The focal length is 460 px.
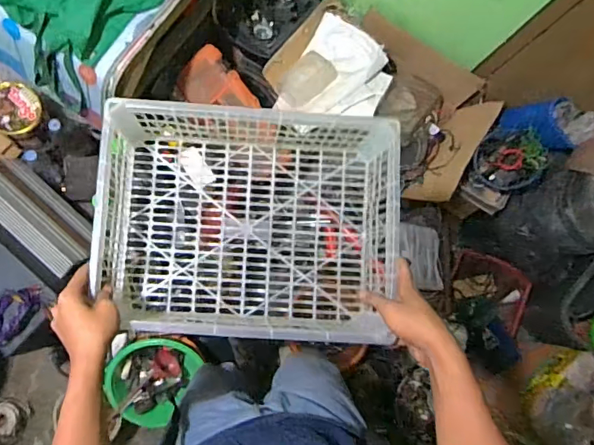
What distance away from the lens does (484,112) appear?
1.446 meters

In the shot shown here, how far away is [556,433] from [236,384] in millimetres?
943

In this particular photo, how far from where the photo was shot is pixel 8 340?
3.257 ft

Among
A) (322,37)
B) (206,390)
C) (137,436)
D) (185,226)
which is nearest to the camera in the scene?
(185,226)

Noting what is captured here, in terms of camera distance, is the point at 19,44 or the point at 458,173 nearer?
the point at 19,44

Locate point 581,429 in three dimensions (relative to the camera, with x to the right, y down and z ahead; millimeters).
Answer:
(731, 540, 1257)

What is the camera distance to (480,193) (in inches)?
60.19

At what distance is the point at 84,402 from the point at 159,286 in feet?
0.826

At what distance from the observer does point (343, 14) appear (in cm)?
147.3

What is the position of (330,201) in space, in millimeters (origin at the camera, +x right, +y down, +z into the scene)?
(53, -35, 775)

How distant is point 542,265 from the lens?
4.843 ft

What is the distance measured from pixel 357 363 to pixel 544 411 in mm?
520

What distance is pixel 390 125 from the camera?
65.8 cm

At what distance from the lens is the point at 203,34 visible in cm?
146.3

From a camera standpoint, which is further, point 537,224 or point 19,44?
point 537,224

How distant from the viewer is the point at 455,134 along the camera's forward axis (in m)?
1.461

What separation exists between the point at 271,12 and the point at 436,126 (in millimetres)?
650

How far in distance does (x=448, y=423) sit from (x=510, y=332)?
1143 millimetres

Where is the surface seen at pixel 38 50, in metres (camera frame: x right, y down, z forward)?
(-0.581, -0.386, 0.989)

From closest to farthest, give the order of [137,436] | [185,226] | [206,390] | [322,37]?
[185,226] < [206,390] < [137,436] < [322,37]

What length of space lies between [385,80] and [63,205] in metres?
0.999

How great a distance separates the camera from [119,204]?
2.263 ft

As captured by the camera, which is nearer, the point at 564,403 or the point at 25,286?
the point at 25,286
